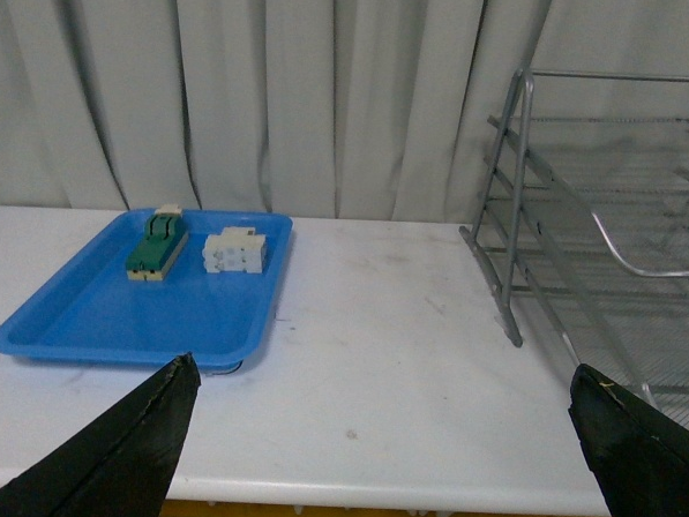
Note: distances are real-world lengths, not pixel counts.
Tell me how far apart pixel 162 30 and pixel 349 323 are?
454 mm

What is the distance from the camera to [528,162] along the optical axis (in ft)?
1.622

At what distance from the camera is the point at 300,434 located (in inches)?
15.51

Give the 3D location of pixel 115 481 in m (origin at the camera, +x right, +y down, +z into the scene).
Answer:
(-0.035, 0.034, 0.069)

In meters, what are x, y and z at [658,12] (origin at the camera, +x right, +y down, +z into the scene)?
(0.381, -0.299, 0.565)

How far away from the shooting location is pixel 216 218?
70.1 centimetres

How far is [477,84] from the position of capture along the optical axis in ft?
2.010

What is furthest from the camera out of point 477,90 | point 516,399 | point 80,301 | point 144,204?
point 144,204

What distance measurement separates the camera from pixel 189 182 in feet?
2.364

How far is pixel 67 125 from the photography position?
0.669 m

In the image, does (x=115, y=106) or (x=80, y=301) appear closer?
(x=80, y=301)

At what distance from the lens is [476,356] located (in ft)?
1.598

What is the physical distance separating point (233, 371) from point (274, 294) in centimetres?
10.7

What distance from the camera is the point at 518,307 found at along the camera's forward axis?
1.839ft

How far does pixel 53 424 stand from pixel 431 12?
0.598 meters

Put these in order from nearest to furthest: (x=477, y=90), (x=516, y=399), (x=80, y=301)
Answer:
1. (x=516, y=399)
2. (x=80, y=301)
3. (x=477, y=90)

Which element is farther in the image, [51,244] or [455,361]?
[51,244]

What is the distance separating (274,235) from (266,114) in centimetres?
17.4

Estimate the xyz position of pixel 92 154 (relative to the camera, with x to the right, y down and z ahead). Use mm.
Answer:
(-386, -160, 696)

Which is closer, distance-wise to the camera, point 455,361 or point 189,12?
point 455,361

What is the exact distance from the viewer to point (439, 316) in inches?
21.32

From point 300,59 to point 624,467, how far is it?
1.995 ft

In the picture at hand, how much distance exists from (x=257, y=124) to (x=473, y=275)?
14.45 inches
